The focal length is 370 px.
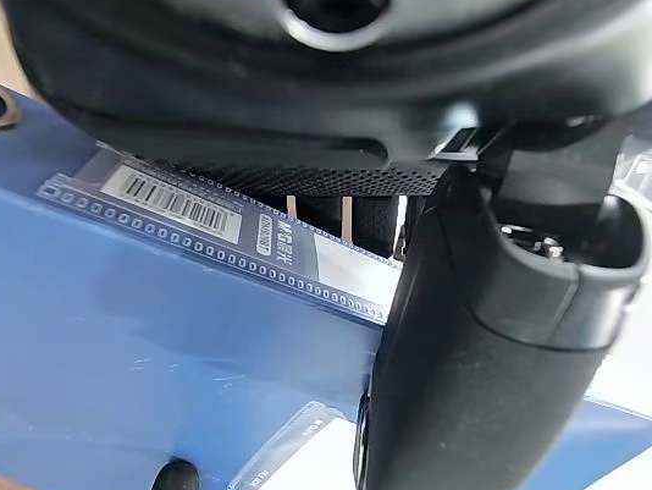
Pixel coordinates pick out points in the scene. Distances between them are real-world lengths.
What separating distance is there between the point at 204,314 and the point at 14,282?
4.9cm

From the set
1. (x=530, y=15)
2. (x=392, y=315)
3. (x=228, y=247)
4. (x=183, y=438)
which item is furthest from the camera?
(x=183, y=438)

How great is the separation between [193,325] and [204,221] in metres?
0.03

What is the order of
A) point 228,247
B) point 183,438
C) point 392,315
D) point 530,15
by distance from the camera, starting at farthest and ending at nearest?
1. point 183,438
2. point 228,247
3. point 392,315
4. point 530,15

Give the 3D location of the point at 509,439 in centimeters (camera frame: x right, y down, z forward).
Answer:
(3.5, 3.7, 6.8)

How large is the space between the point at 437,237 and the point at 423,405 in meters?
0.03

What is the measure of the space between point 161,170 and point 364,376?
0.274 ft

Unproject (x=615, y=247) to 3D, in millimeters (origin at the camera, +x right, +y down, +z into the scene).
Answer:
(48, 0, 59)

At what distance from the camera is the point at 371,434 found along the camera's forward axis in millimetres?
86

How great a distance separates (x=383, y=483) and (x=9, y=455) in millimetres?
146

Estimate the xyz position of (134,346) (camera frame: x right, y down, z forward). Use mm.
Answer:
(-55, 29, 112)

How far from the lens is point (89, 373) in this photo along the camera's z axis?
0.12 meters

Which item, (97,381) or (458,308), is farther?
(97,381)

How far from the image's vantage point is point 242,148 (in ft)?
0.22

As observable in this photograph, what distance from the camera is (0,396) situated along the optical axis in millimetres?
131

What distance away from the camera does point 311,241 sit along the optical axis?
11.7 cm

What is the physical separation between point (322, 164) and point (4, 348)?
11.8 cm

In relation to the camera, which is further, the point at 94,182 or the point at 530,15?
the point at 94,182

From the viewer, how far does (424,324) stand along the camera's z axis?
0.222ft

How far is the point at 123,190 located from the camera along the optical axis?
0.335 ft

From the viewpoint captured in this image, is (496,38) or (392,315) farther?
(392,315)

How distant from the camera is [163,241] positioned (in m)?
0.10

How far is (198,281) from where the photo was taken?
9.7cm
